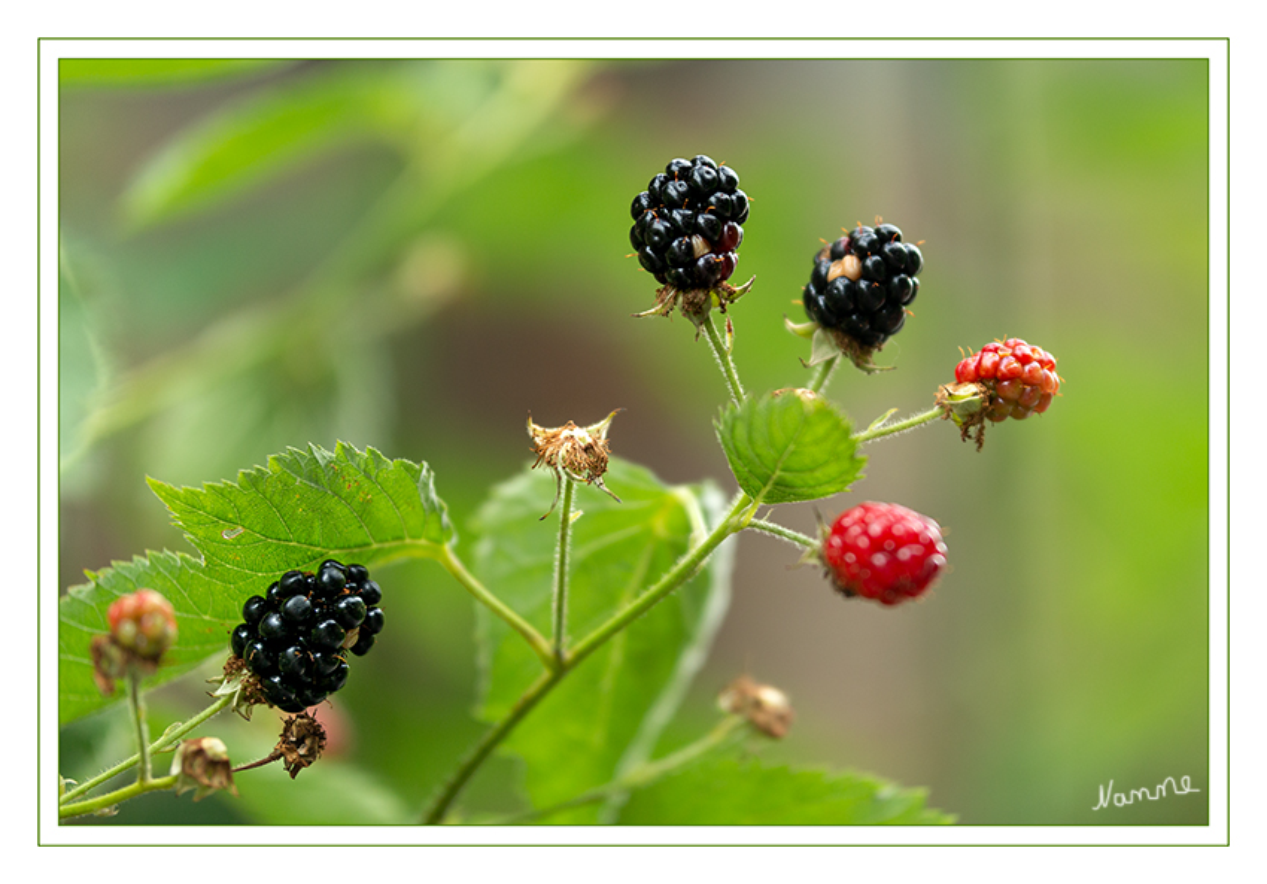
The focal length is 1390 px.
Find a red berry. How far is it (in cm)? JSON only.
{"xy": [884, 552], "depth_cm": 18.0}
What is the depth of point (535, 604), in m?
0.24
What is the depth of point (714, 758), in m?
0.25
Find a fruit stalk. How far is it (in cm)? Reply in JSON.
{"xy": [586, 649], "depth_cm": 19.8}
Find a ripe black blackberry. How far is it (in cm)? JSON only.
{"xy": [307, 632], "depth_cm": 18.2}
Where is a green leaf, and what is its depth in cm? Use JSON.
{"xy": [255, 550], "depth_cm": 19.3}
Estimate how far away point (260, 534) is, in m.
0.19
